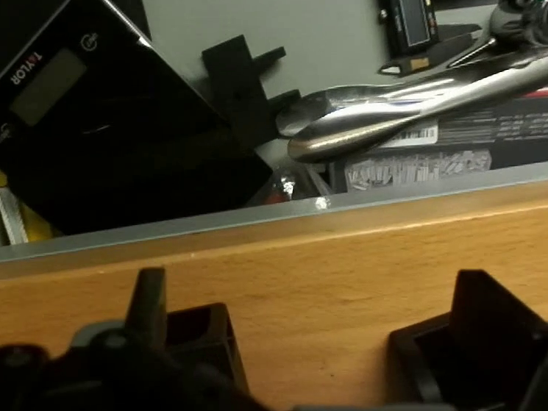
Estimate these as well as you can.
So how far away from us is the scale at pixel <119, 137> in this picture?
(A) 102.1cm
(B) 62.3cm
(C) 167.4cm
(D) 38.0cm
(D)

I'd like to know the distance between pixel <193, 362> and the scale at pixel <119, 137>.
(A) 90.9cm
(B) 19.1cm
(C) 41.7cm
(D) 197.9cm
(B)

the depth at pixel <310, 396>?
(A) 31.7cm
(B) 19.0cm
(A)

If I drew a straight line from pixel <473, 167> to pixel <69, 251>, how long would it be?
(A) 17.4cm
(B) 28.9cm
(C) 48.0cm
(B)

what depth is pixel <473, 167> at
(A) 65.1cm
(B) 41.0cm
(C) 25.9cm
(B)

